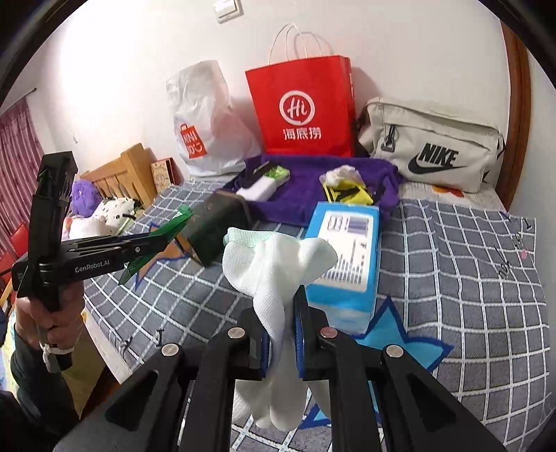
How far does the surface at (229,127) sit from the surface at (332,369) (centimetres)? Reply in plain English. The estimated distance from the surface at (229,127) to the surface at (332,369) is 55.3 centimetres.
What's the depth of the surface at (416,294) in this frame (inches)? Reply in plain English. The surface at (416,294) has a depth from the camera of 8.7 inches.
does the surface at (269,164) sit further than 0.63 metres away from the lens no
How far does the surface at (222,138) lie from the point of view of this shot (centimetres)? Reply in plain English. In this image, the depth of the surface at (222,138) is roughly 48.2 centimetres.
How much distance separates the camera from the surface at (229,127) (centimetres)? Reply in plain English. Along the camera's viewing axis, the surface at (229,127) is 48.4 centimetres out.
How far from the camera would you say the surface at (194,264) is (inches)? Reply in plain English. The range from the camera to the surface at (194,264) is 13.3 inches.
